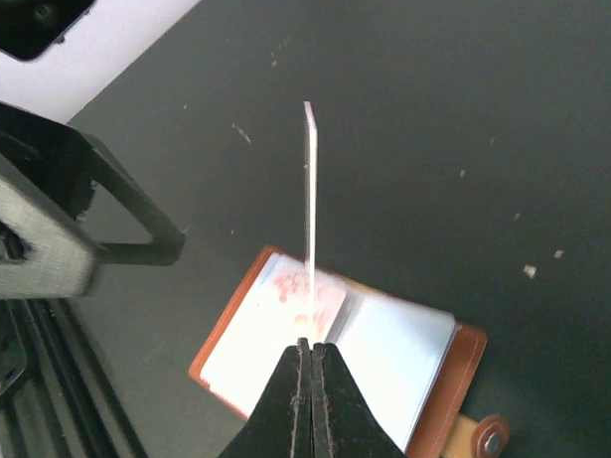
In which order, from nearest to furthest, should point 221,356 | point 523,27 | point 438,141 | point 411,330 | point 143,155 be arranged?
point 411,330 < point 221,356 < point 438,141 < point 523,27 < point 143,155

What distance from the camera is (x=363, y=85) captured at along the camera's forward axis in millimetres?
347

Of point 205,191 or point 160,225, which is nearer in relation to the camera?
point 160,225

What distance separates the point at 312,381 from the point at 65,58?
2.233 ft

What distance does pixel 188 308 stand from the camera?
291 millimetres

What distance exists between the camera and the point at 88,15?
0.573 m

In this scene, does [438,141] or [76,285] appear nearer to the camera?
[76,285]

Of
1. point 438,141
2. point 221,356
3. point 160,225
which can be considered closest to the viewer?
point 160,225

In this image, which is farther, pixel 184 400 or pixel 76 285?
pixel 184 400

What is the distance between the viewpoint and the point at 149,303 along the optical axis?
0.309 metres

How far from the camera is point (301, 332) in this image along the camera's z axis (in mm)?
233

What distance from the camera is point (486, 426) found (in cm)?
17.3

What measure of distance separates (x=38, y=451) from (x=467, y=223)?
1.101ft

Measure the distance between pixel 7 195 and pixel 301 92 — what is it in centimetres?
31.3

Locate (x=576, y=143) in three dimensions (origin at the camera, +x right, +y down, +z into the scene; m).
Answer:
(0.168, -0.053, 0.241)

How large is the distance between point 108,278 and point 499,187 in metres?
0.321

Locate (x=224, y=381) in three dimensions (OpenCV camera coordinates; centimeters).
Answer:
(-5.0, 9.4, 23.6)

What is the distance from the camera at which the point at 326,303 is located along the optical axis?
0.777 feet

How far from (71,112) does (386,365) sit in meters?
0.641

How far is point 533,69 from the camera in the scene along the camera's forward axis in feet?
0.934

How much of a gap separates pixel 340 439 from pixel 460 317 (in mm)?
176

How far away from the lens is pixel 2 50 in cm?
14.5

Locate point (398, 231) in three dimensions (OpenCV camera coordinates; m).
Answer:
(0.061, 0.002, 0.256)
